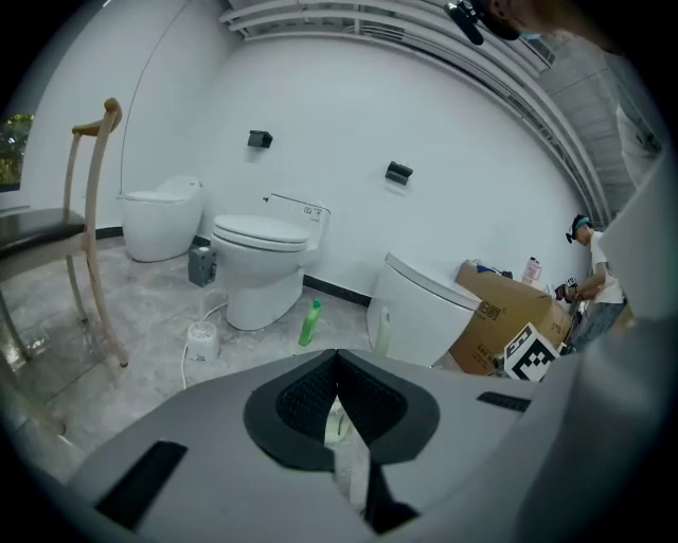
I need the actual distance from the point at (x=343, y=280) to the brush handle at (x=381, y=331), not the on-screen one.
Close to 1.023 meters.
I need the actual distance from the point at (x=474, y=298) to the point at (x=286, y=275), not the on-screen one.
Close to 0.818 meters.
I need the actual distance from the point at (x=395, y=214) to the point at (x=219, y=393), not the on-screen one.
Close to 1.285 meters.
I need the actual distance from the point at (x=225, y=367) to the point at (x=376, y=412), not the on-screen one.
Close to 0.602 meters.
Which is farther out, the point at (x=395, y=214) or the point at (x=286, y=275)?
My answer is the point at (x=395, y=214).
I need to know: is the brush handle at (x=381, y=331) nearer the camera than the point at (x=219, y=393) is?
nope
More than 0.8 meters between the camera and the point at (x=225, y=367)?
nope
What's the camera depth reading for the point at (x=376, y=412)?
Somewhere near 0.062 meters.
